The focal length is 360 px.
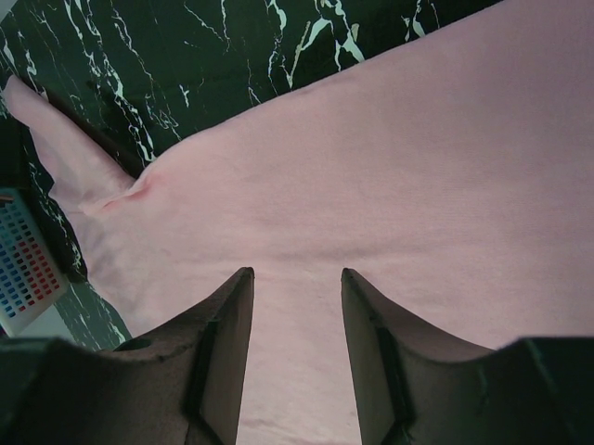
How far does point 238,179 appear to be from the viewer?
0.271 m

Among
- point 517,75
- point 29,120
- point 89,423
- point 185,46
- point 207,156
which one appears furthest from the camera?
point 29,120

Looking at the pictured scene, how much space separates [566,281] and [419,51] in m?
0.132

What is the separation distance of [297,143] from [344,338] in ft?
0.504

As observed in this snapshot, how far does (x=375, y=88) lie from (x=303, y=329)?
20.0 centimetres

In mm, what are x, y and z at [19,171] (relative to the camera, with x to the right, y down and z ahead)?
(-329, -65, 419)

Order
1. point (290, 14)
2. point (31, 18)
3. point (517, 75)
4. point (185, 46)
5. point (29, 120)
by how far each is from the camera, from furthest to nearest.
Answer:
point (29, 120)
point (31, 18)
point (185, 46)
point (290, 14)
point (517, 75)

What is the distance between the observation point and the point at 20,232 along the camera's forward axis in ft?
1.701

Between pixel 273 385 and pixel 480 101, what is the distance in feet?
1.054

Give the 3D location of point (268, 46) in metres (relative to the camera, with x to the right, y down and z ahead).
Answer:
(-0.019, -0.106, 0.212)

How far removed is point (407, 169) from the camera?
0.645 ft

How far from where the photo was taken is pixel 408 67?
6.85 inches

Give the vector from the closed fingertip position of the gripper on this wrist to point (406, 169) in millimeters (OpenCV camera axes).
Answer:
(59, -50, 48)

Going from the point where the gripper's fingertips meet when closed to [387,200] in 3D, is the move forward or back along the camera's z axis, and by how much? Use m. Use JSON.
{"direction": "forward", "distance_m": 0.062}

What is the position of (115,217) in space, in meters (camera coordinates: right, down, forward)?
(-0.207, -0.010, 0.405)

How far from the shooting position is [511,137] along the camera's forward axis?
0.535ft

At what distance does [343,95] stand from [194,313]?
5.88 inches

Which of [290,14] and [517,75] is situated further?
[290,14]

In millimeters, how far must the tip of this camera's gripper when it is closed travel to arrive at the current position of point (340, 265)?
107

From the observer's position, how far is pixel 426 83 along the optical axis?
0.173 meters

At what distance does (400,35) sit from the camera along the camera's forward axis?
0.564ft

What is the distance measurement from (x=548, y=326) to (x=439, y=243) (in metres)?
0.070

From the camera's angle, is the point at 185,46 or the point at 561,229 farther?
the point at 185,46

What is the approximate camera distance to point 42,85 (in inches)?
14.72

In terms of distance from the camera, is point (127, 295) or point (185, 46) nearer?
point (185, 46)

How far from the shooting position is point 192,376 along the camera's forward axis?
2.61 inches

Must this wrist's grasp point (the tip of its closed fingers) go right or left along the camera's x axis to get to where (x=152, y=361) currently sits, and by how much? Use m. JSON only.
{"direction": "left", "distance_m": 0.018}
